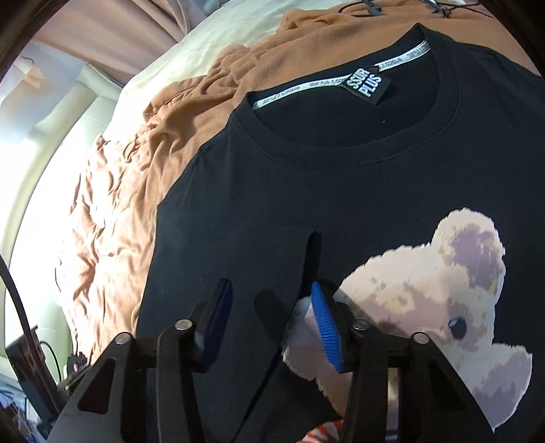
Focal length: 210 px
Looking at this photo, is pixel column 316, row 107 or the printed teddy bear near column 434, row 295 farther from where the picture was taken? Answer: pixel column 316, row 107
Camera-to-pixel column 199, row 346 range? Answer: 0.071 metres
whats closer to the camera pixel column 128, row 90 or the woven neck label near column 367, row 86 Answer: the woven neck label near column 367, row 86
If I'm looking through this camera, how far away is pixel column 403, row 169? Answer: 0.111 metres
Need depth of pixel column 276, row 160 from the camera. Answer: 0.168 metres
